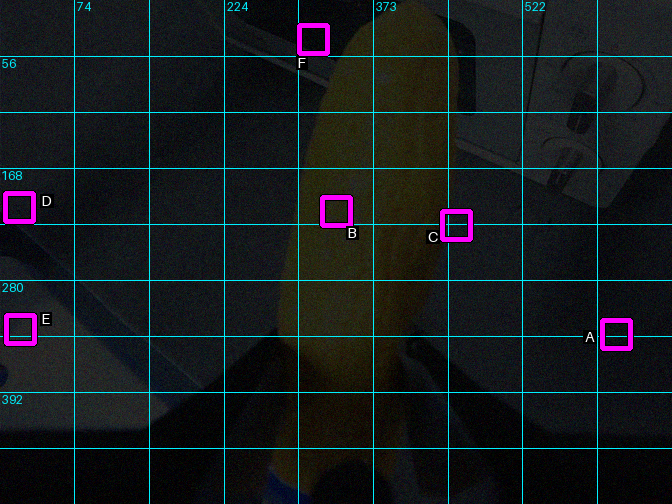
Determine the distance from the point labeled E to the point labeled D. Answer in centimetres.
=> approx. 12.9 cm
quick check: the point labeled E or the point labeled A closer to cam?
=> the point labeled A
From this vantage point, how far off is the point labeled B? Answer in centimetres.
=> approx. 10.7 cm
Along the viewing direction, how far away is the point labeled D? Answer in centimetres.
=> approx. 48.3 cm
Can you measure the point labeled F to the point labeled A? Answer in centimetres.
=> approx. 30.2 cm
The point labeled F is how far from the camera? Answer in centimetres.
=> approx. 35.5 cm
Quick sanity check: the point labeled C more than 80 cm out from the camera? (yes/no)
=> no
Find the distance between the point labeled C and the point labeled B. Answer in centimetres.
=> approx. 28.2 cm
